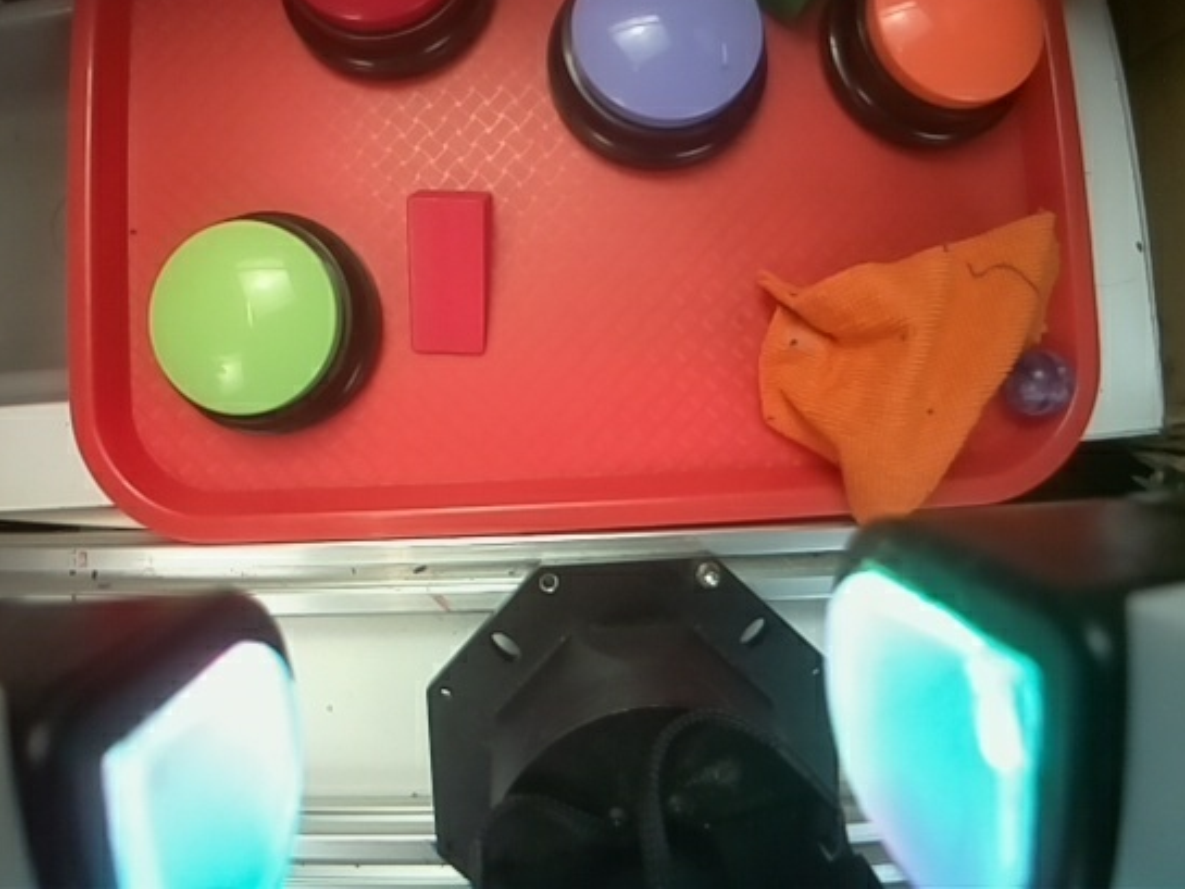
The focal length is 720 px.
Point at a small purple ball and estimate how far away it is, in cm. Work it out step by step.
Pixel: (1040, 383)
Opposite edges: (1026, 418), (1058, 354)
Span in the image = √((1058 - 1026)² + (418 - 354)²) = 72 px
Physical span ≈ 2.9 cm
Distance from the camera = focal length × physical span / span in the image = 720 × 2.9 / 72 = 29.0 cm
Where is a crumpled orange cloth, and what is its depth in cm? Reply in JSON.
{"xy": [909, 361], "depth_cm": 24.2}
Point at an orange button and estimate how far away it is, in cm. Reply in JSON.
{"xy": [953, 29], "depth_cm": 26.2}
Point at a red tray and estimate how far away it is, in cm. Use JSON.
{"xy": [566, 457], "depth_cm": 29.3}
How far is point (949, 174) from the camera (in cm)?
29.7
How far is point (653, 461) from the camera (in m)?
0.293
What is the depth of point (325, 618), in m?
0.291
